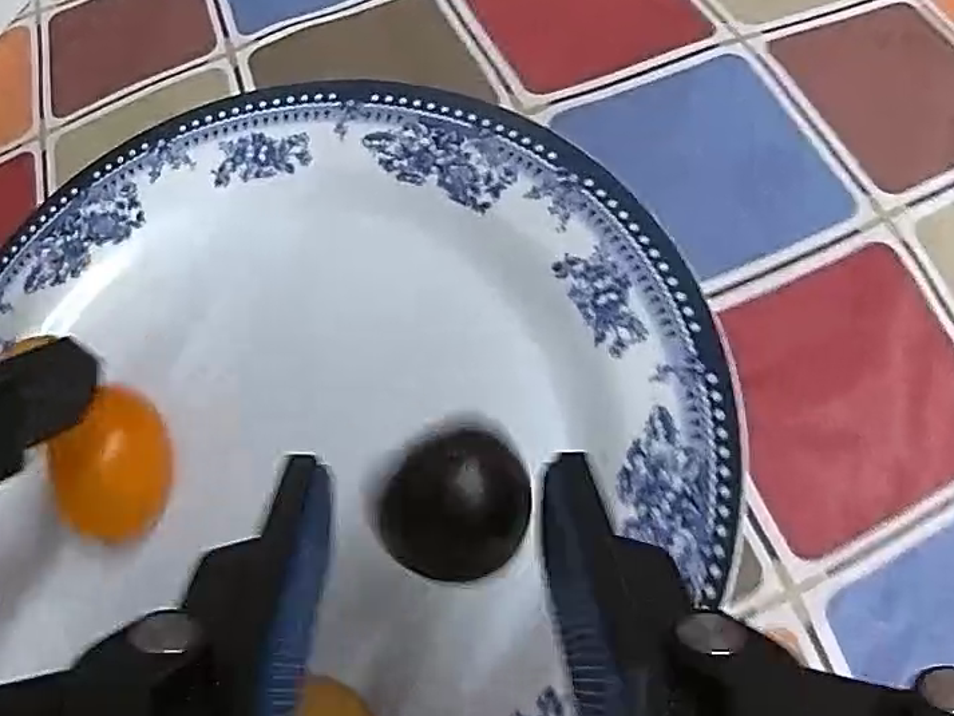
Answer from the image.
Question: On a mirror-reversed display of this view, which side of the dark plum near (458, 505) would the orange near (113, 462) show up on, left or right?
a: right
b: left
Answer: a

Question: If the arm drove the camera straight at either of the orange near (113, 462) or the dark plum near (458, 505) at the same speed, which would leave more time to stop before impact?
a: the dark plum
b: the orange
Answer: b

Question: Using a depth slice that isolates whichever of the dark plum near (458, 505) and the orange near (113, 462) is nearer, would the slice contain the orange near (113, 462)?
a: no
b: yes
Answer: a

